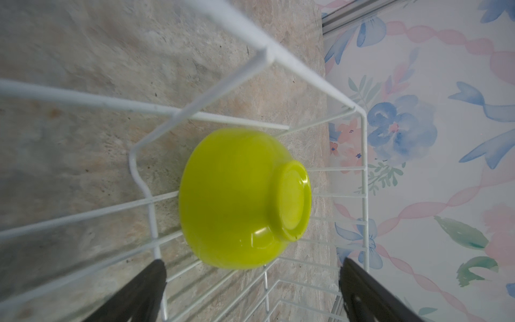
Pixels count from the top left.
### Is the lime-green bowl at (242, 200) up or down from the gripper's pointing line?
Up

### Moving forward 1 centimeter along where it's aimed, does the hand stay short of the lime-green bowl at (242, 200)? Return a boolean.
True

